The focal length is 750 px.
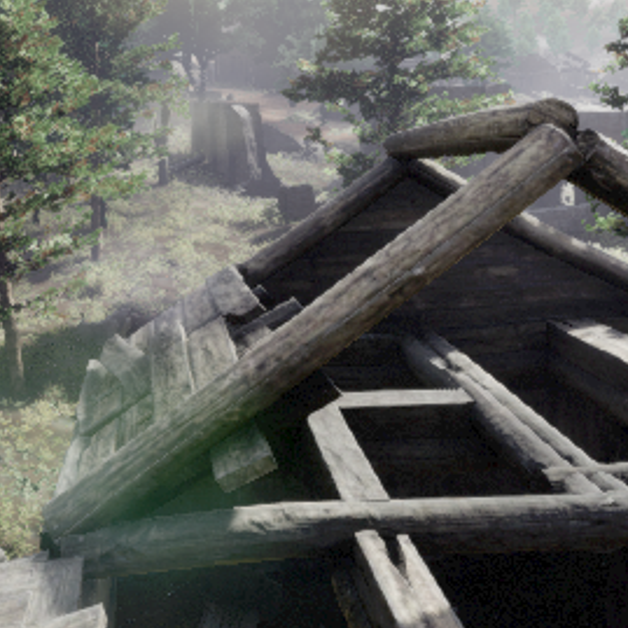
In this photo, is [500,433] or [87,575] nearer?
[87,575]

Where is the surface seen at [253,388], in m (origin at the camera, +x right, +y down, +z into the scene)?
(-0.51, 0.56, 6.04)

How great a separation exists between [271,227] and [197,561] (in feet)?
84.4

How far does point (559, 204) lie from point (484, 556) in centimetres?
3227

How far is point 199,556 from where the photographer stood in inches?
244

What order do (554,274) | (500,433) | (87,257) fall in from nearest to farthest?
1. (500,433)
2. (554,274)
3. (87,257)

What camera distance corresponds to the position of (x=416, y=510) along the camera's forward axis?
6.59m

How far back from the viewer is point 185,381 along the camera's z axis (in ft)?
24.2

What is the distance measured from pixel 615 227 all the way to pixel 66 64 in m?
13.1

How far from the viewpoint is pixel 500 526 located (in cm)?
665

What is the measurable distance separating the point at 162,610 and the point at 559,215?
3075 centimetres

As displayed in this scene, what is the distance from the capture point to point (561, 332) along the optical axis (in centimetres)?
1122

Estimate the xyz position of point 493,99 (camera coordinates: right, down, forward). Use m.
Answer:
(5.26, -6.54, 23.07)

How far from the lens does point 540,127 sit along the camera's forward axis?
6.28 meters

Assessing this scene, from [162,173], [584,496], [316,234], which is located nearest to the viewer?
[584,496]

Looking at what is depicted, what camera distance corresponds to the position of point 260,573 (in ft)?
36.1

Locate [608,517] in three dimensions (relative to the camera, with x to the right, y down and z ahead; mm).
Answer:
(2222, 1518, 6813)

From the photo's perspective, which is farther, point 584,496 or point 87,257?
point 87,257

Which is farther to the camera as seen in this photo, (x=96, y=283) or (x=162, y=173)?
(x=162, y=173)

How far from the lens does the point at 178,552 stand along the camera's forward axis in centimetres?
615

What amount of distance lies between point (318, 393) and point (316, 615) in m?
6.22

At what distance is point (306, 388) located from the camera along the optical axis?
644cm

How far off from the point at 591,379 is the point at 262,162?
109 ft
